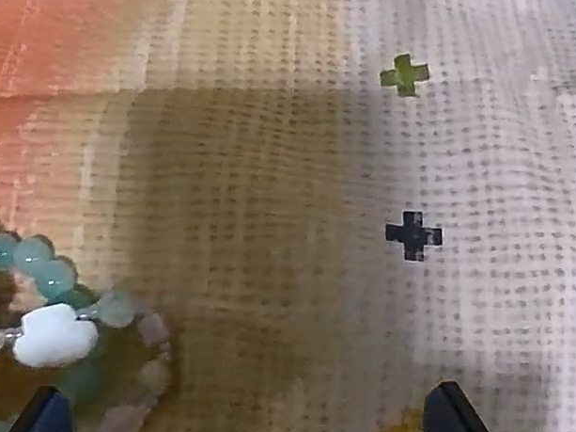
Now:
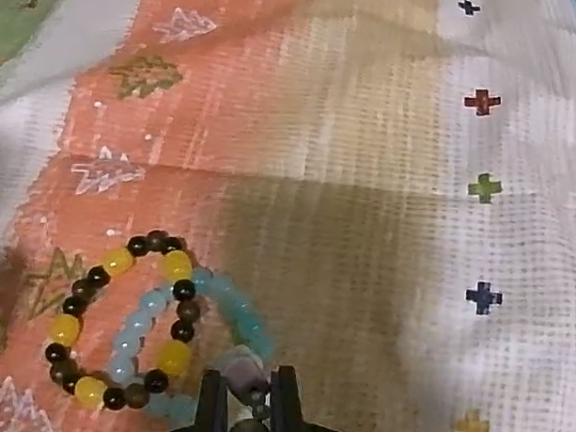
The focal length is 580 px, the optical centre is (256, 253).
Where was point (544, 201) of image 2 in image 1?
[494, 89]
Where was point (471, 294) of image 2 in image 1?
[394, 231]
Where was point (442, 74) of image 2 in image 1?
out of view
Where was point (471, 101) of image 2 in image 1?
out of view
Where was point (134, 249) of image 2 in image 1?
out of view
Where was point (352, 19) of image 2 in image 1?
out of view
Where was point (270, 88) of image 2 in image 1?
out of view
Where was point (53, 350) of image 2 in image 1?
out of view
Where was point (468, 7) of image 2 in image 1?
out of view
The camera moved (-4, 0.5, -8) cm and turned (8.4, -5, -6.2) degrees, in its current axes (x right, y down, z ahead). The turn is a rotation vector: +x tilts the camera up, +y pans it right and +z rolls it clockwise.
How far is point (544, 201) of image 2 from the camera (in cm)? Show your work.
In image 1: (494, 89)
Lens distortion: too large to triangulate
Estimated depth ≈ 25.3 cm
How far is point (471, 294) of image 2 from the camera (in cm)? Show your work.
In image 1: (394, 231)
Lens distortion: too large to triangulate
Estimated depth ≈ 23.8 cm
